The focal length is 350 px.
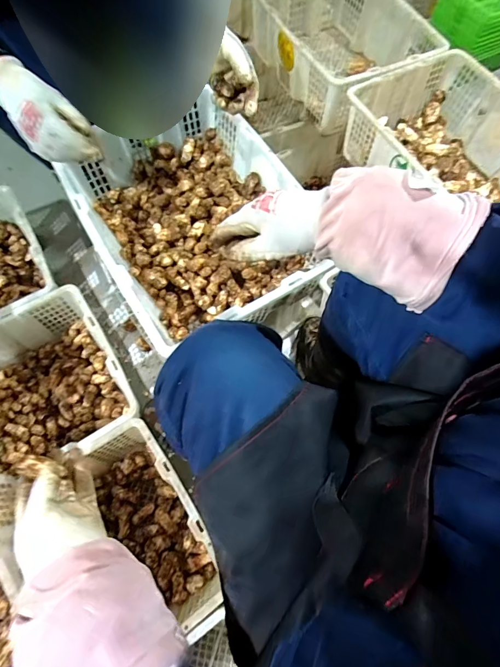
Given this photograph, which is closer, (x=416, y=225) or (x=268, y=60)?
(x=416, y=225)

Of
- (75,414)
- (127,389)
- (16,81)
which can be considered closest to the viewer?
(16,81)

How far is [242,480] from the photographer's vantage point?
0.326 meters

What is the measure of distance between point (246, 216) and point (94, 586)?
1.236 feet

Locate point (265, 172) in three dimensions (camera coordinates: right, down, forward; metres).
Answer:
(0.030, -0.309, 0.678)

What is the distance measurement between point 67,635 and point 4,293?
82.5cm

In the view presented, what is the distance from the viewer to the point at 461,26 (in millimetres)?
1292

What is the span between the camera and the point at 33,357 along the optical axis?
2.837 feet

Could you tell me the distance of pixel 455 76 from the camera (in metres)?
0.922

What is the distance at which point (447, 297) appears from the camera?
322mm

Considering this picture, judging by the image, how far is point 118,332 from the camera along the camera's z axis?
3.038ft

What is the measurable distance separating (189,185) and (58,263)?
0.518 metres

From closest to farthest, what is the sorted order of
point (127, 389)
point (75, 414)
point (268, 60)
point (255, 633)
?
1. point (255, 633)
2. point (127, 389)
3. point (75, 414)
4. point (268, 60)

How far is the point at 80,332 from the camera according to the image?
874 mm

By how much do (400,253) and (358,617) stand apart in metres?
0.271

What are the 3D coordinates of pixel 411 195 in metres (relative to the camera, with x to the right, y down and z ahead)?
(0.142, -0.122, 0.312)

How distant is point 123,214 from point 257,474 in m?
0.644

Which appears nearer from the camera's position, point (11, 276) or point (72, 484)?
point (72, 484)

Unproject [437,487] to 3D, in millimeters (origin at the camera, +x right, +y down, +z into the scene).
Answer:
(95, 78, 179)

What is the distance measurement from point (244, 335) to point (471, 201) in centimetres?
25.0

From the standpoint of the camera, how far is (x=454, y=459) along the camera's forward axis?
0.613 ft

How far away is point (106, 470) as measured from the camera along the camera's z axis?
2.529ft

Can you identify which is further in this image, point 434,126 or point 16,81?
point 434,126
